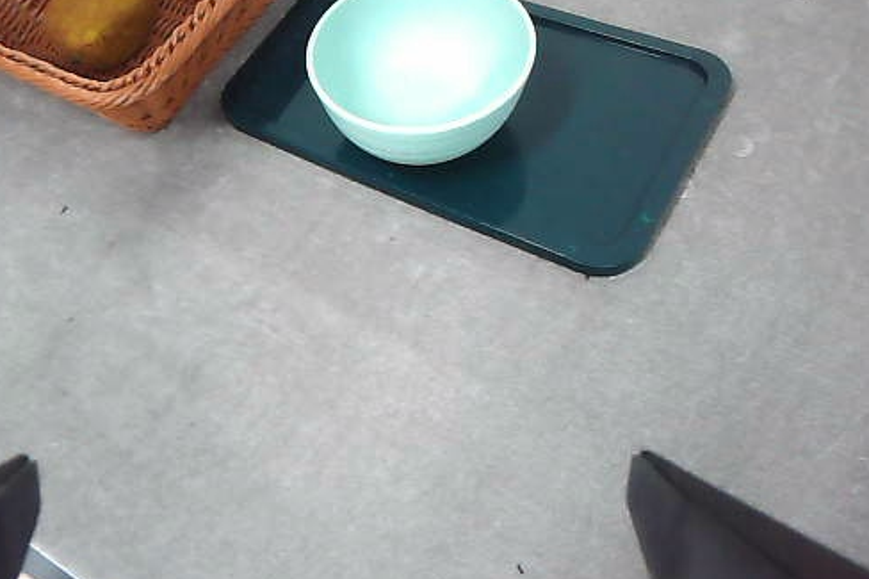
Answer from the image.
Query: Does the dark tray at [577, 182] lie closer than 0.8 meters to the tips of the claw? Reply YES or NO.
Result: YES
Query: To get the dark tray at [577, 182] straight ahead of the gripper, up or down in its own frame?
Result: You'd move down.
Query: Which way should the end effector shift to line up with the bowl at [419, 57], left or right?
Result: Right, as far as I can tell.
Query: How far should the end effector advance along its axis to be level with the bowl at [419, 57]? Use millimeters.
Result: 386 millimeters.
